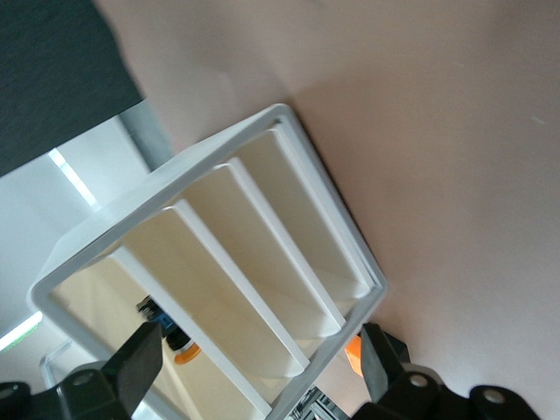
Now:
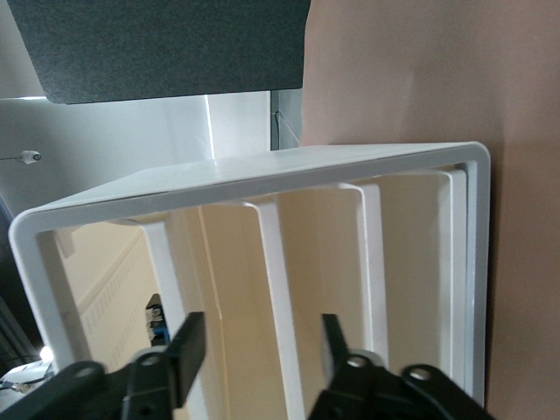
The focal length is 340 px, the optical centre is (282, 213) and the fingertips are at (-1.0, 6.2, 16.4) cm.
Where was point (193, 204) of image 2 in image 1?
[131, 227]
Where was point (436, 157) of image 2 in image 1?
[261, 123]
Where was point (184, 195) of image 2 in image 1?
[123, 224]
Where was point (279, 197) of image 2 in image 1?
[183, 194]
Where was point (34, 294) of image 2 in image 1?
[68, 333]
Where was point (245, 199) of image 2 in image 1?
[162, 206]
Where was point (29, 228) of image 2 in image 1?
[41, 295]
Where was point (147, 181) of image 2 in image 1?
[82, 235]
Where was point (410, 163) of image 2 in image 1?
[249, 133]
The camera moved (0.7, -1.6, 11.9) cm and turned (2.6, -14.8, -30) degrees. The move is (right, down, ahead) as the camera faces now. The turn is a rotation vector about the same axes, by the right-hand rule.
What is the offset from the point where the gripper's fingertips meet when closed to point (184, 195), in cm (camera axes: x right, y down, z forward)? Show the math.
In image 1: (123, 224)
Lens distortion: small
With the camera's turn undone = (123, 224) rotated by (-2.6, 14.8, 30) degrees = (228, 184)
Parallax in x = 228 - 184 = 44 px
Pixels from centre = 228 - 282 = -54 px
Depth = (focal length × move right - pixels from centre × move ahead) / parallax = (340 × 0.7 - (-54) × 11.9) / 44 = (238 - (-642.6)) / 44 = 880.6 / 44 = 20.0 cm
Right of the camera = (x - centre x) × depth / focal length = (184 - 282) × 20.0 / 340 = -5.8 cm
Down from the camera = (y - centre y) × depth / focal length = (195 - 213) × 20.0 / 340 = -1.1 cm
Offset = (right, down, depth) - fingertips = (-5.8, -1.1, 20.0) - (-1.0, 6.2, 16.4) = (-4.8, -7.3, 3.6) cm
Would the fingertips close on that exact spot? no
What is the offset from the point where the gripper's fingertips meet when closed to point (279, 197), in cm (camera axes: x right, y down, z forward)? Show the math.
In image 1: (183, 194)
Lens distortion: small, but the shift is too small to rely on once the turn is undone
Depth ≈ 22.6 cm
Right of the camera = (x - centre x) × depth / focal length = (279 - 282) × 22.6 / 340 = -0.2 cm
Down from the camera = (y - centre y) × depth / focal length = (197 - 213) × 22.6 / 340 = -1.1 cm
Offset = (right, down, depth) - fingertips = (-0.2, -1.1, 22.6) - (-1.0, 6.2, 16.4) = (0.8, -7.3, 6.2) cm
Would the fingertips close on that exact spot? no
